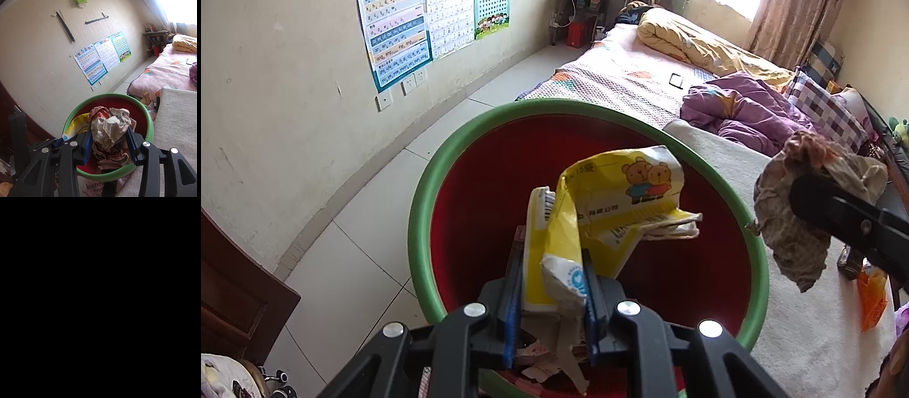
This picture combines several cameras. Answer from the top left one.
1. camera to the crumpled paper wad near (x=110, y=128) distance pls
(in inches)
Estimated at 3.8 inches.
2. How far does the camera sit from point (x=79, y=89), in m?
It's 1.444 metres away.
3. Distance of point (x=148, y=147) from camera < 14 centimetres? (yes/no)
yes
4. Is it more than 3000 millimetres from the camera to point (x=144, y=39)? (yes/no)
no
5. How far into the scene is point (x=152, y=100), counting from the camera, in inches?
Roughly 27.5 inches.
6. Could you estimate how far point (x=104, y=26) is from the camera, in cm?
Maybe 136.3 centimetres.
